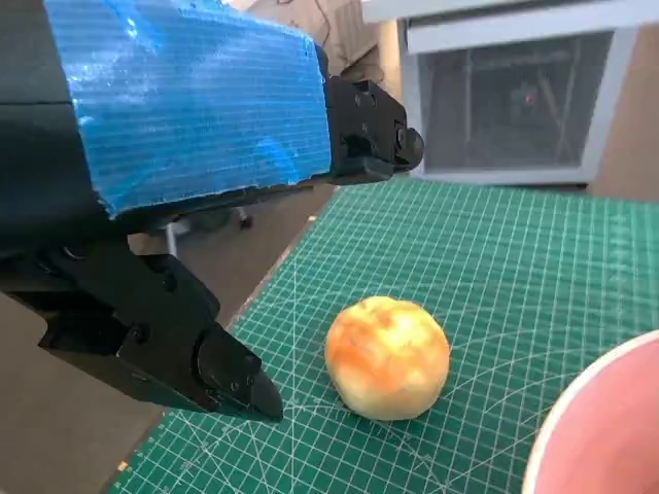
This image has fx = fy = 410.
Of the spot at (x=65, y=454) and the round bun at pixel (x=389, y=357), the shallower in depth is the round bun at pixel (x=389, y=357).
The camera is separated from the spot at (x=437, y=296) by 30.9 centimeters.
Along the optical axis, the spot at (x=517, y=168) is offset behind the spot at (x=511, y=362) by 111.9 centimeters.
